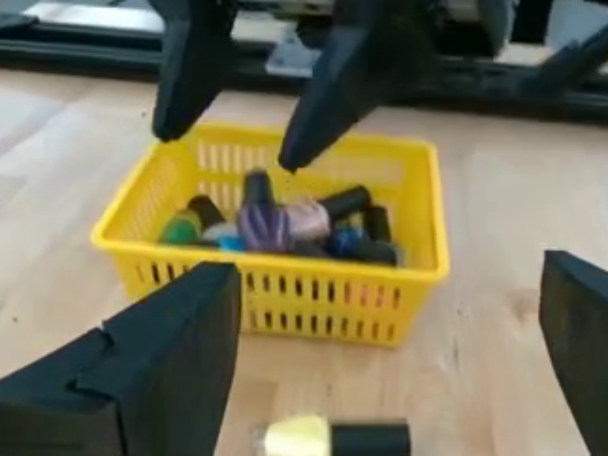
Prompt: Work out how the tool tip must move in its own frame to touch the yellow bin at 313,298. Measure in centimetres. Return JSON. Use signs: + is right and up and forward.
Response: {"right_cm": -1.9, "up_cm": -8.9, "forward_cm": 13.3}

